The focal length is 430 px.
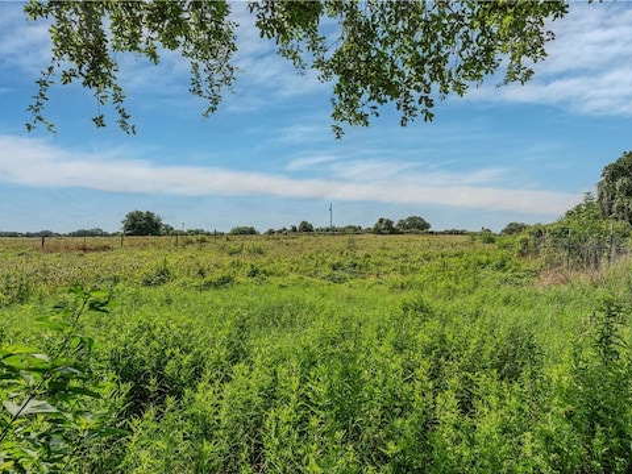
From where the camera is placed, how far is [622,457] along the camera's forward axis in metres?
2.89

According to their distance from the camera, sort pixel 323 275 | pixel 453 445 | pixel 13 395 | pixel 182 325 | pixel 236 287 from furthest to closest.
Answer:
pixel 323 275, pixel 236 287, pixel 182 325, pixel 453 445, pixel 13 395

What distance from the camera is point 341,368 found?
4060 mm

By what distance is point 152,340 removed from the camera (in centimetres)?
590

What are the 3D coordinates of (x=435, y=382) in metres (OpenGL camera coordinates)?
(1.30, -1.58, -4.51)

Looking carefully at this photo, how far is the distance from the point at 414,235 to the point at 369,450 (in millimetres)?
53233

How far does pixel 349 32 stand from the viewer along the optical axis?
222 inches

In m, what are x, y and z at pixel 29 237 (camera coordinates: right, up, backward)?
(-28.89, -0.09, -46.33)

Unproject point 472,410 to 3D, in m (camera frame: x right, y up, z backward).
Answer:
(1.54, -1.71, -4.08)

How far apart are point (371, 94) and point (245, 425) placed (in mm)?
4406

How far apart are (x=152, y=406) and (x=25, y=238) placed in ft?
156

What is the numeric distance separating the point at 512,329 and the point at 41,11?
744 cm

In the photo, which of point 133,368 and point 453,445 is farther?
point 133,368

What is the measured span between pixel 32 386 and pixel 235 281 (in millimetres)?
15531

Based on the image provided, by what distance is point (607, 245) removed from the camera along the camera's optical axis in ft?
45.7

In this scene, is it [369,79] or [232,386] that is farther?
[369,79]

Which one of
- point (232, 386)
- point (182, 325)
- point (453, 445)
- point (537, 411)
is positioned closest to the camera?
point (453, 445)

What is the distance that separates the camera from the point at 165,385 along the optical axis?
5164 mm

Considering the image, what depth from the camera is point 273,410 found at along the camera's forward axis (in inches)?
141

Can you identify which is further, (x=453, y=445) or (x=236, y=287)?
(x=236, y=287)

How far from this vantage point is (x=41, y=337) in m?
5.77

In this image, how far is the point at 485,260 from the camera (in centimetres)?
1960

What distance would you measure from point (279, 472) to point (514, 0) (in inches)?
188
